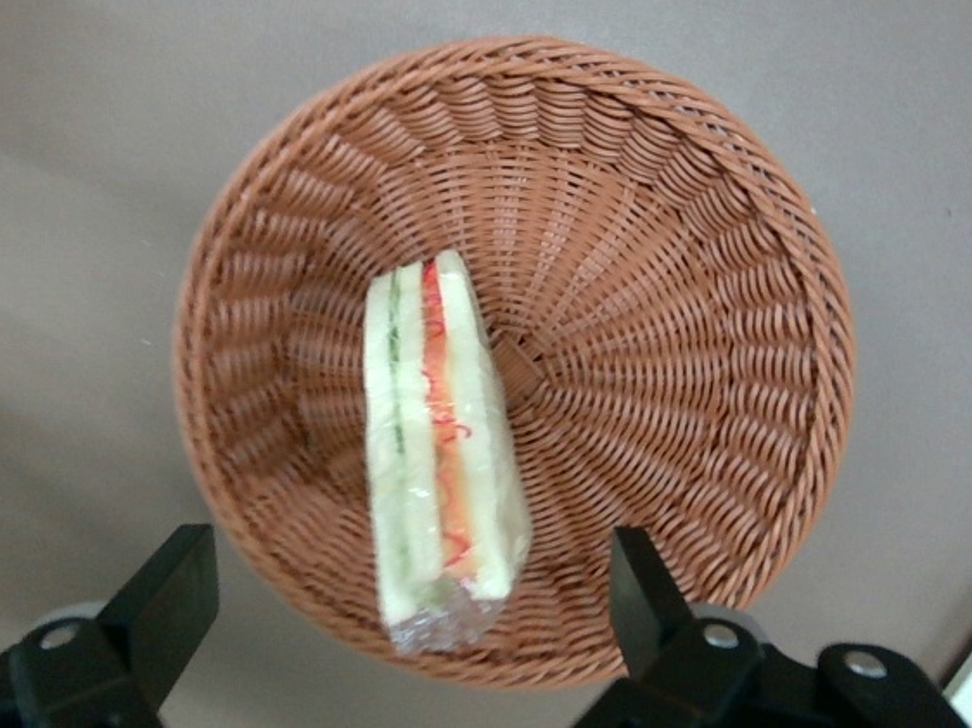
In the left-right direction, the basket @ (671, 244) is displaced from the claw by 10.8 centimetres right.
Looking down the gripper's axis, the fingertips are behind the sandwich @ (429, 434) by 9.5 centimetres.
The basket @ (671, 244) lies ahead of the gripper tips, along the gripper axis, by 16.0 centimetres.
